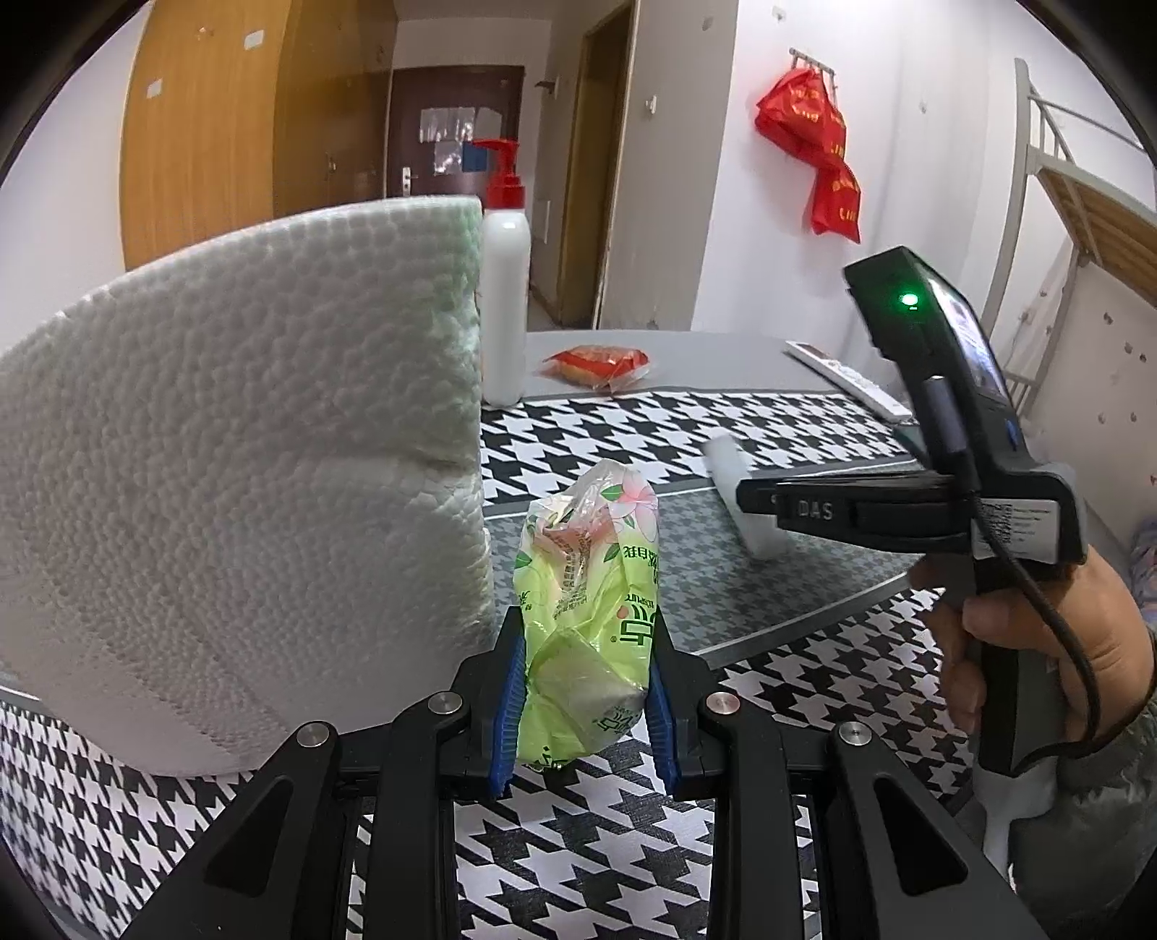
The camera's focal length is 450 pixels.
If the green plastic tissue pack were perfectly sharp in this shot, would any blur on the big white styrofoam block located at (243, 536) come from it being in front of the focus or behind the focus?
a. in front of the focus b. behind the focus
a

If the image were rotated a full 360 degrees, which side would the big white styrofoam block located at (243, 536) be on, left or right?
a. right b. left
b

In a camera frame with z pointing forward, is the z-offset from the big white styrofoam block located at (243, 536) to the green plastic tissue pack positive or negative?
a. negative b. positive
b

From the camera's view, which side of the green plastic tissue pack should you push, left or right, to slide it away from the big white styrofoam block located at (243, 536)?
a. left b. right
a

